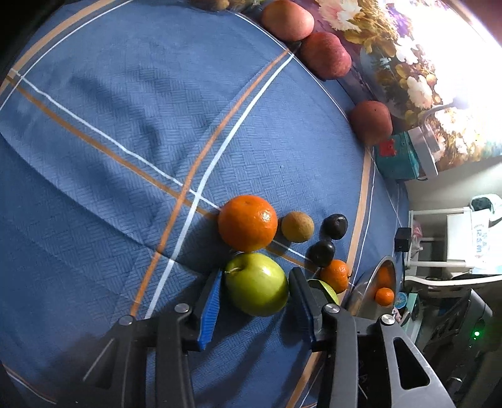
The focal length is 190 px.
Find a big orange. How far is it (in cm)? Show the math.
Position in the image: (246, 220)
Endpoints: (218, 223), (277, 223)
Size in the image = 277 - 218 = 59 px
True size ≈ 3.6 cm
Depth = focal length * true size / size in the image = 190 * 3.6 / 59 = 11.6 cm
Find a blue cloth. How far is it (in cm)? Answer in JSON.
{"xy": [149, 78], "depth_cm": 9.4}
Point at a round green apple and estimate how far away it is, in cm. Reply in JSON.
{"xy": [255, 279], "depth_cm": 10.3}
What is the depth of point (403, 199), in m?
0.47
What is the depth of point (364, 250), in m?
0.26
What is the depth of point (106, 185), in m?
0.09
